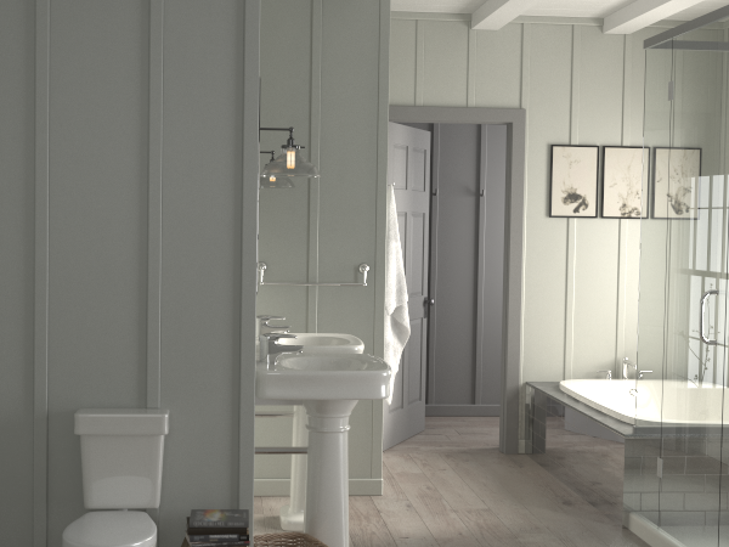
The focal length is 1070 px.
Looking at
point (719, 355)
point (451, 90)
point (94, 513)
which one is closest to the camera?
point (94, 513)

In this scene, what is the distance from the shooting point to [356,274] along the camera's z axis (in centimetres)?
573

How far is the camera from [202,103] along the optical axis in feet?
12.6

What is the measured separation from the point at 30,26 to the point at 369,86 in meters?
2.29

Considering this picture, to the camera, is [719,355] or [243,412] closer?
[243,412]

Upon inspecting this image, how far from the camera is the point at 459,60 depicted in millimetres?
6777

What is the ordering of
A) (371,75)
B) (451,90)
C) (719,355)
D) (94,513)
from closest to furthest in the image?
(94,513)
(719,355)
(371,75)
(451,90)

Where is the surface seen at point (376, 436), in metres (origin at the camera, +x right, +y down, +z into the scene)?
(0.06, 0.88, 5.78)

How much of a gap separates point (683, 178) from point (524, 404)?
2540 millimetres

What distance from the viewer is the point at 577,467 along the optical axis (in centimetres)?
594

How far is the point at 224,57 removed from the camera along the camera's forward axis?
3839 mm

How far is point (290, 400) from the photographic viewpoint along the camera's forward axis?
431cm

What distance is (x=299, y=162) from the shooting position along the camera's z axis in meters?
3.93

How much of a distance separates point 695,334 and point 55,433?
2.66 m

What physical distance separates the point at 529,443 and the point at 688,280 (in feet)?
7.92

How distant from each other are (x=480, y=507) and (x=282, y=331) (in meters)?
1.44

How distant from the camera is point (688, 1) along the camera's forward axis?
5.89 m

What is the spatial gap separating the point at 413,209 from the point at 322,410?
317 centimetres

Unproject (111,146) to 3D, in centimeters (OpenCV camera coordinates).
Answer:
(-91, -45, 380)

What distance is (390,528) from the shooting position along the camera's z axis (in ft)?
17.0

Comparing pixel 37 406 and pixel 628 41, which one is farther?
pixel 628 41

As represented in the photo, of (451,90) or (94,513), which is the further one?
(451,90)

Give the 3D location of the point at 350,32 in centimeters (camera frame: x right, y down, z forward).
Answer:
(-7, -127, 566)
